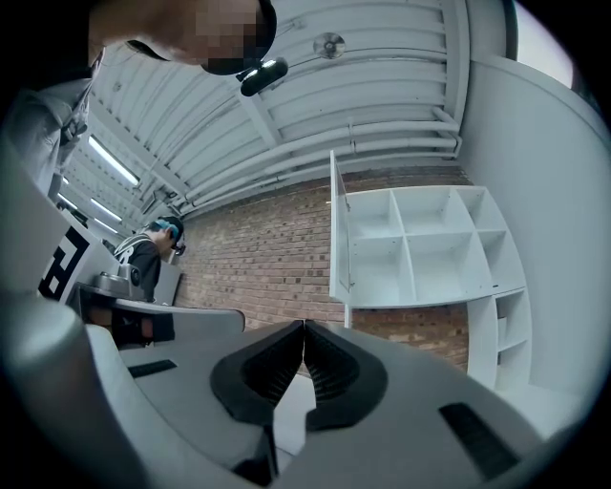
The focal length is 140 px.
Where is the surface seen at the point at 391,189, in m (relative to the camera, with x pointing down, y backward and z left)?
(-0.340, -0.750, -0.515)

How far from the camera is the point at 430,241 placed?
24.40 inches

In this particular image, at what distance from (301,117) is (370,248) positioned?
1.468 meters

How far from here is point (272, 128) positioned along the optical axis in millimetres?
1217

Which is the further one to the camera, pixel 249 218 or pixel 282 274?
pixel 249 218

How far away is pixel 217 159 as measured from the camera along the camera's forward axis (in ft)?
5.441

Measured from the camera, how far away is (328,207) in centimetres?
125.3

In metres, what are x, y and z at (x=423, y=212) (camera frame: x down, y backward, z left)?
(-0.245, -0.850, -0.846)

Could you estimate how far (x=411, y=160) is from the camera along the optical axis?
1.145m

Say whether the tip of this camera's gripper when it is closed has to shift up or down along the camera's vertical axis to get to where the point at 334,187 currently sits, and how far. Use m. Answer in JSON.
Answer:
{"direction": "up", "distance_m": 0.265}

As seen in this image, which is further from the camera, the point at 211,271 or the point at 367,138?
the point at 211,271

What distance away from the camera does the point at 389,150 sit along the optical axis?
110.0cm

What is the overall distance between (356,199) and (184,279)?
7.217ft

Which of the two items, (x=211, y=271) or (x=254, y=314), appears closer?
(x=254, y=314)

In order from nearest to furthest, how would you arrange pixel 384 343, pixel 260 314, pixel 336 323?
pixel 384 343
pixel 336 323
pixel 260 314

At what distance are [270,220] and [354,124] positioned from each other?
135.3 centimetres

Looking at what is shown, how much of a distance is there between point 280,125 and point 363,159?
96.1 centimetres

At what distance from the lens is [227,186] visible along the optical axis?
1612 mm

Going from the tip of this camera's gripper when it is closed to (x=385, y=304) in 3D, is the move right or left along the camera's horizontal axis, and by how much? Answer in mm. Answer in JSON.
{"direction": "right", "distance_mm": 340}

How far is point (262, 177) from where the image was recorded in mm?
1482

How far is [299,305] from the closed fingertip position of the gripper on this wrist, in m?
0.928

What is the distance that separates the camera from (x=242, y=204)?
178.1 cm

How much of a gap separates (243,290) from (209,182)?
142.2 centimetres

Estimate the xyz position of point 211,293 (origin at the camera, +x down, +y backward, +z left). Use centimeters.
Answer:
(48.6, -130.0, 97.0)

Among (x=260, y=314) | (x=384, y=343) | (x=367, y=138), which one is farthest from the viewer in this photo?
(x=367, y=138)

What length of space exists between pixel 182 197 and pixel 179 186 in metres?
0.429

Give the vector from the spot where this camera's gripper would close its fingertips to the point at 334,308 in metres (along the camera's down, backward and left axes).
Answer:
(0.343, -0.772, -0.196)
